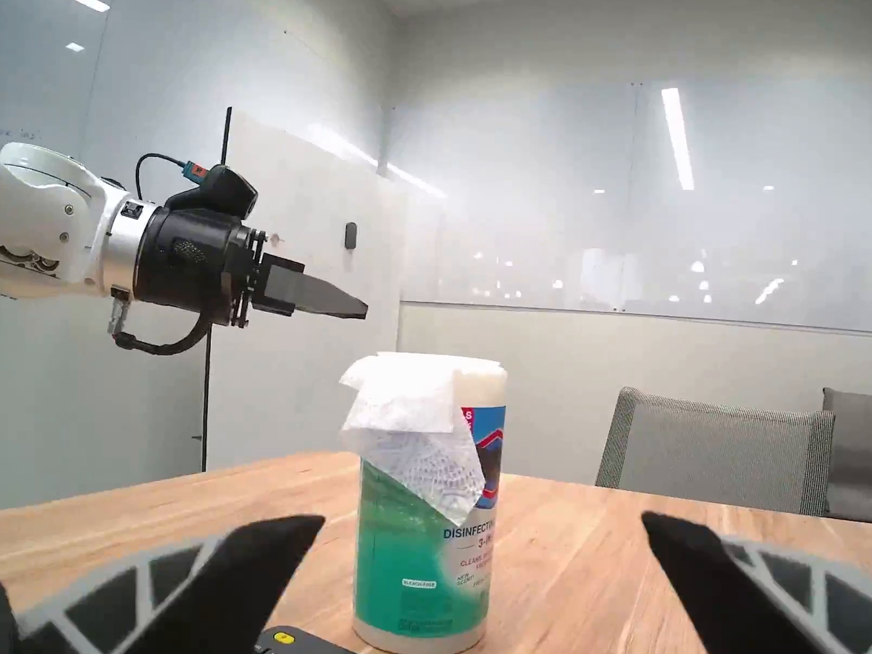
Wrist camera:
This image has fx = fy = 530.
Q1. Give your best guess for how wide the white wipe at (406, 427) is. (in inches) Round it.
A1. Looks like 3 inches.

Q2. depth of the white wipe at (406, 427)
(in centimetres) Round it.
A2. The camera is 34 centimetres from the white wipe at (406, 427).

